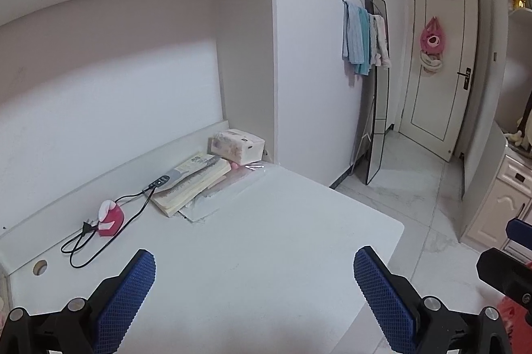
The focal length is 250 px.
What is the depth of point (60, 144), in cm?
42.7
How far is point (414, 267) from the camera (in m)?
1.158
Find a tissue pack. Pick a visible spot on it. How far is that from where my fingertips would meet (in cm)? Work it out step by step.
Where the fingertips would meet: pixel (251, 250), depth ≈ 13.1 cm
Tissue pack: pixel (239, 146), depth ≈ 63.8 cm
Ahead = object depth − fingertip depth = 63.8 − 13.1 = 50.7 cm
Right of the fingertips ≈ -3.4 cm
Down from the fingertips ≈ -13.7 cm
Total distance = √(ahead² + right² + down²) = √(50.7² + (-3.4)² + (-13.7)²) = 52.6 cm
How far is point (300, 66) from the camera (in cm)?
94.9
